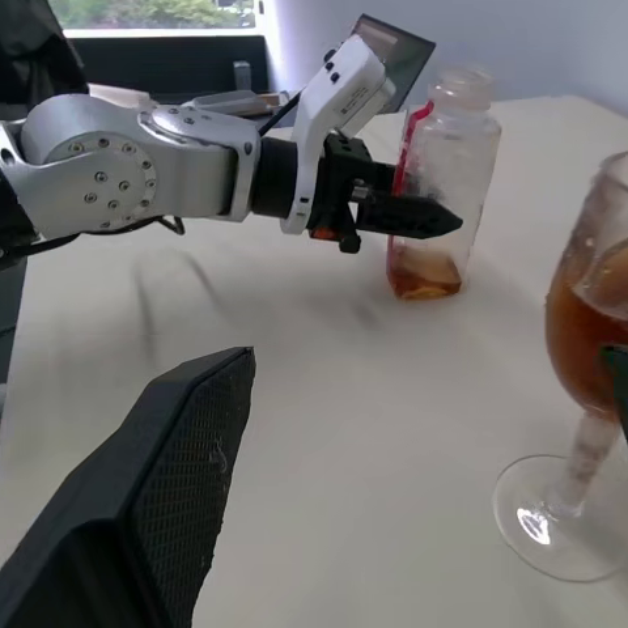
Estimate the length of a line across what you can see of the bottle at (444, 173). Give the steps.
Real size: about 15.8 cm
Opposite edges: (422, 298), (463, 73)
Size in pixels = sqrt((463 - 422)^2 + (298 - 73)^2) = 229 px
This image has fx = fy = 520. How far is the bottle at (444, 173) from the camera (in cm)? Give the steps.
Depth = focal length * real size / size in pixels = 520 * 15.8 / 229 = 35.9 cm
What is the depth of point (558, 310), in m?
0.190
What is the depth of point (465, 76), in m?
0.312
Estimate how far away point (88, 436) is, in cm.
28.7
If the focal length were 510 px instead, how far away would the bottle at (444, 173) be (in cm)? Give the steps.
Depth = focal length * real size / size in pixels = 510 * 15.8 / 229 = 35.2 cm
